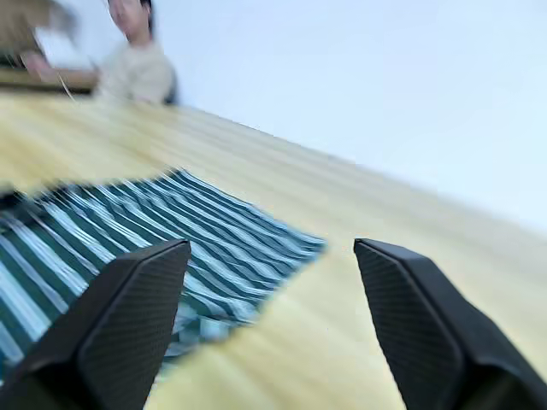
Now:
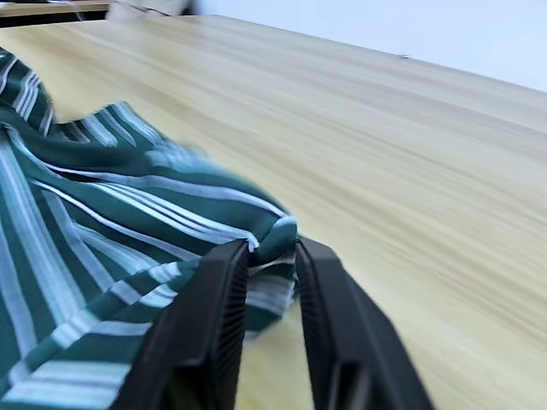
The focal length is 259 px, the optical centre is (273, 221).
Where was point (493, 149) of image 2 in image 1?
[393, 209]
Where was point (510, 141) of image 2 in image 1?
[404, 205]
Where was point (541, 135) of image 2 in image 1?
[424, 202]
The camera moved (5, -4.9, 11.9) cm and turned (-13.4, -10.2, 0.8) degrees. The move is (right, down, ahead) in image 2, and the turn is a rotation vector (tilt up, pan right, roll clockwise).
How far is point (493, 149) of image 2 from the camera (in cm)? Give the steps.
Same point in image 1: (393, 209)
Lens distortion: small
With the camera's turn undone = (393, 209) rotated by (13.4, 10.2, -0.8) degrees = (461, 139)
Shift in x = 461 - 493 = -32 px
Pixels from centre = 461 - 273 = 188 px
Depth = (focal length * move right - pixels from centre * move ahead) / shift = (259 * 5 - 188 * 11.9) / (-32) = (1295 - 2237.2) / (-32) = -942.2 / (-32) = 29.4 cm
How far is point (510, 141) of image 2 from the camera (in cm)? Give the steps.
Same point in image 1: (404, 205)
Lens distortion: small
With the camera's turn undone = (404, 205) rotated by (13.4, 10.2, -0.8) degrees = (476, 133)
Shift in x = 476 - 510 = -34 px
Pixels from centre = 476 - 273 = 203 px
Depth = (focal length * move right - pixels from centre * move ahead) / shift = (259 * 5 - 203 * 11.9) / (-34) = (1295 - 2415.7) / (-34) = -1120.7 / (-34) = 33.0 cm
